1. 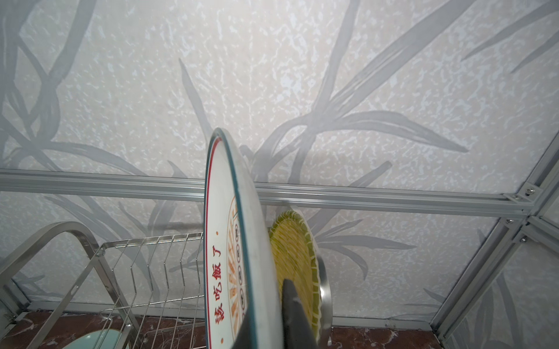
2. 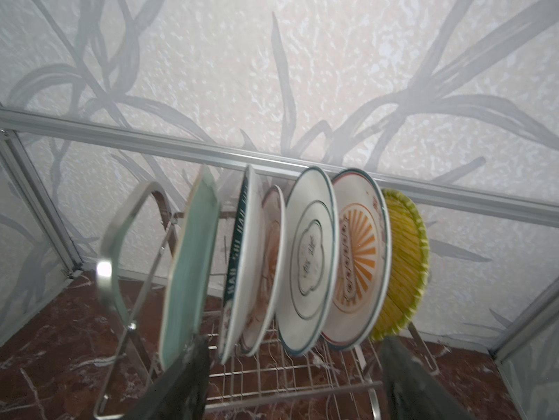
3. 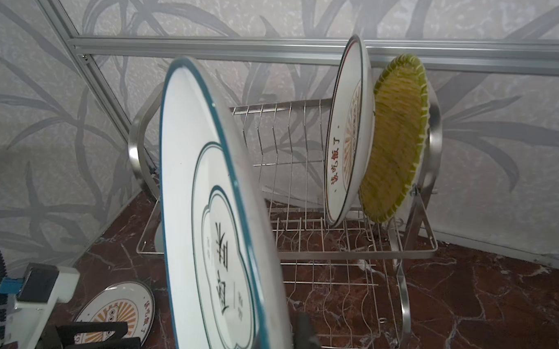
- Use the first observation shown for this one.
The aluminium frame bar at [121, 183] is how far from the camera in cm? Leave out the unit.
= 37.6
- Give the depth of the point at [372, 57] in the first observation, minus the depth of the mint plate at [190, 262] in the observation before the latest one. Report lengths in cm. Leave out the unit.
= 10.7
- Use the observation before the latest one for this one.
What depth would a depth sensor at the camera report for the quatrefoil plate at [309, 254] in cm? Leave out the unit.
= 29.0
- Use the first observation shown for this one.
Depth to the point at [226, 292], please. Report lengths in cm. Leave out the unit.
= 17.7
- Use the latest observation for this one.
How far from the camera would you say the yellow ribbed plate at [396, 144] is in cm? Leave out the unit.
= 29.9
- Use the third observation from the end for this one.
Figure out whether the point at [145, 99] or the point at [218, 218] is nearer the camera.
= point at [218, 218]
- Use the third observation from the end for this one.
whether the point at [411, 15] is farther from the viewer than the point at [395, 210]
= Nope.
